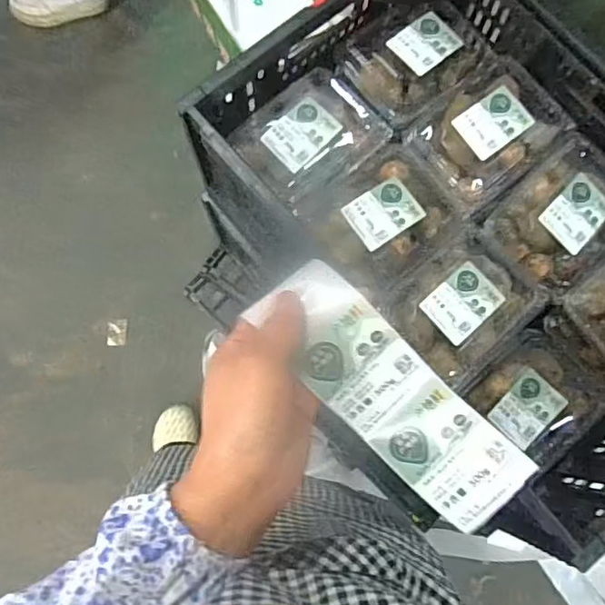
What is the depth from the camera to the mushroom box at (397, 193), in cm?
67.4
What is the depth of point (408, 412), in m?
0.34
